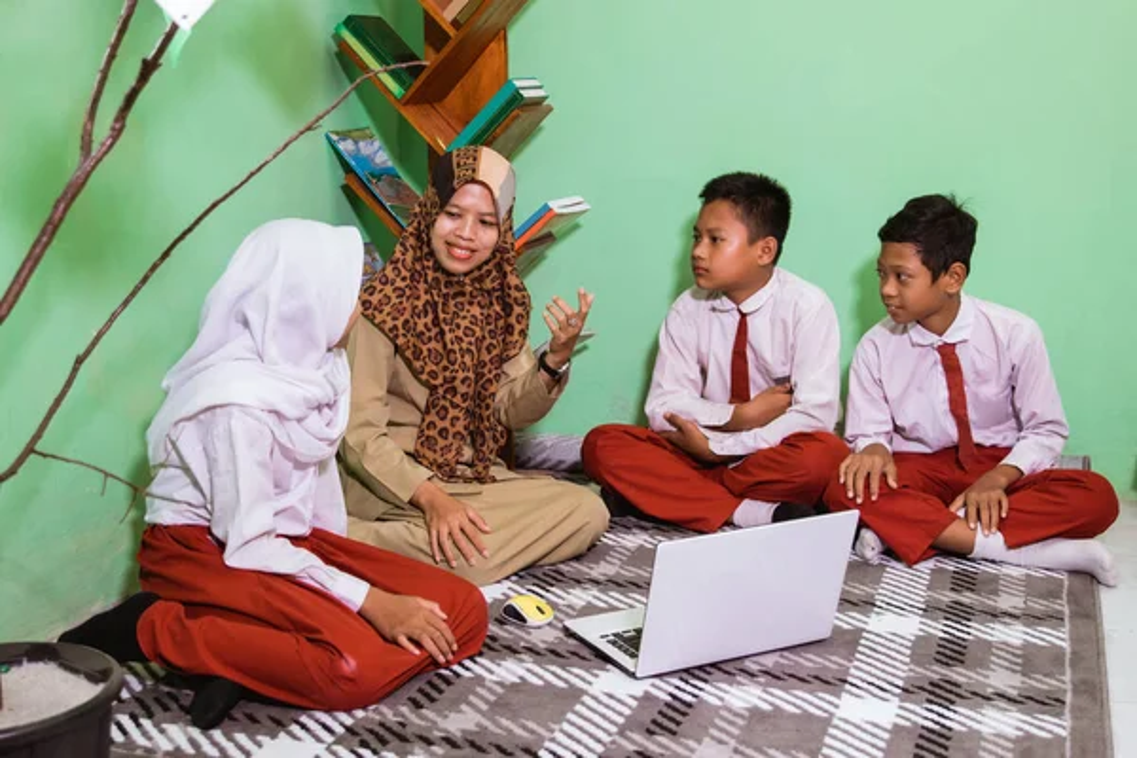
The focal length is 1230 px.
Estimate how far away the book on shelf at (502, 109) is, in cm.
278.2
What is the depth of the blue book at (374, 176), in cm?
282.6
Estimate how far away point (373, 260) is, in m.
2.820
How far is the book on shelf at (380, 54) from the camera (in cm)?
277.7
